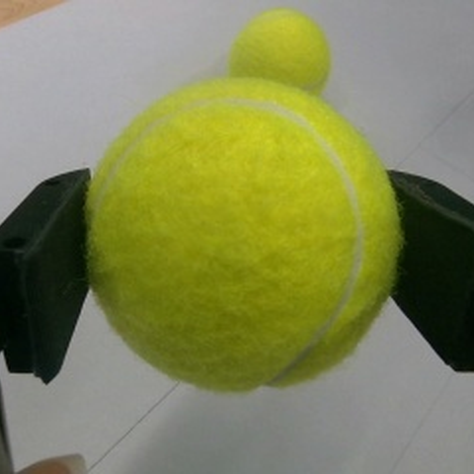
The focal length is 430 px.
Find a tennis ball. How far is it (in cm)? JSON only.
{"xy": [243, 222], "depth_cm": 7.9}
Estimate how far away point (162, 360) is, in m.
0.091
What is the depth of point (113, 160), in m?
0.093
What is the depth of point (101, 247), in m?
0.092
